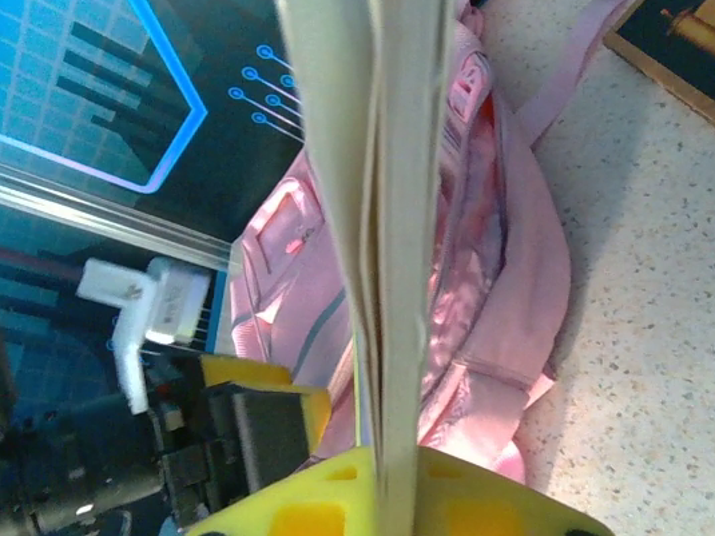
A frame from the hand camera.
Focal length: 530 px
What's the camera depth reading for the notebook located at (x=392, y=197)?

about 2.1 in

Where along the depth axis is the bag located at (x=512, y=237), counting from the camera?

about 11.6 in

Q: distance between the notebook located at (x=392, y=197) and the bag located at (x=512, y=237)?

about 10.1 in

Please tell me the depth of pixel (x=551, y=39) as seen from the camera.

about 15.2 in

For this photo, is pixel (x=452, y=452) or pixel (x=543, y=528) closer to the camera?

pixel (x=543, y=528)

